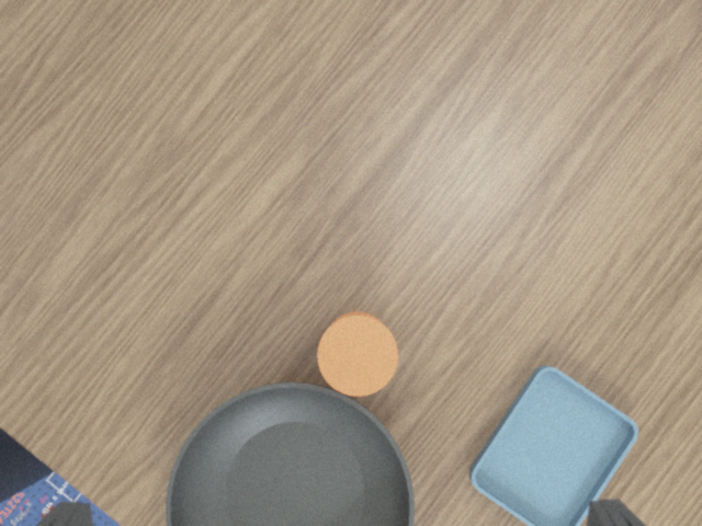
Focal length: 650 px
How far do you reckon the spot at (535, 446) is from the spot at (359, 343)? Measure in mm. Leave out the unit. 155
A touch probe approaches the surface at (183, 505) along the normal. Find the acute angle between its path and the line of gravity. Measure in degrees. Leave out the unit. 59
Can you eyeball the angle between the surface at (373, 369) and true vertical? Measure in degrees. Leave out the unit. 90
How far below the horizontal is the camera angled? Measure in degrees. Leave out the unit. 87
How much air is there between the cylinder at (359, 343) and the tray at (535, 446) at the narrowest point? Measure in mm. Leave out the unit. 82
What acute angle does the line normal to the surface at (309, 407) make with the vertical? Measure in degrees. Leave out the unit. 34
